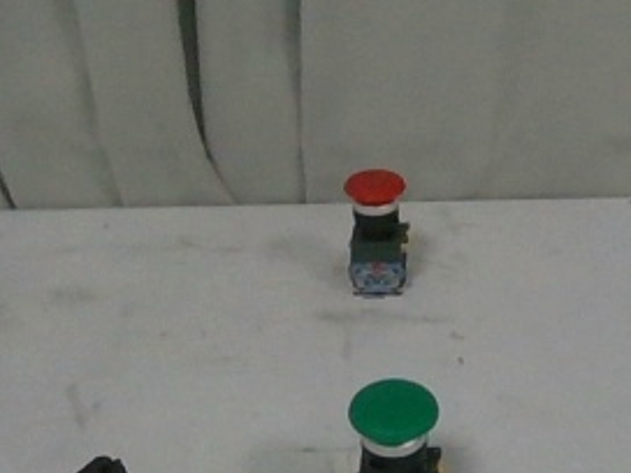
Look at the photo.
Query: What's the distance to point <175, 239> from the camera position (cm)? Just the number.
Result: 68.7
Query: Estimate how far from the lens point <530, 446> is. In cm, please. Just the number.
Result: 47.1
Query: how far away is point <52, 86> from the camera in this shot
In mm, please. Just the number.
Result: 671
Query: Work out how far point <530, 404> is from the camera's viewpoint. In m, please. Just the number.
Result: 0.500
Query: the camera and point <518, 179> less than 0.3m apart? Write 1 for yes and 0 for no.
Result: 0
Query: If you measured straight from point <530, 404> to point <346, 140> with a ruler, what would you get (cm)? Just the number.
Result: 26.0
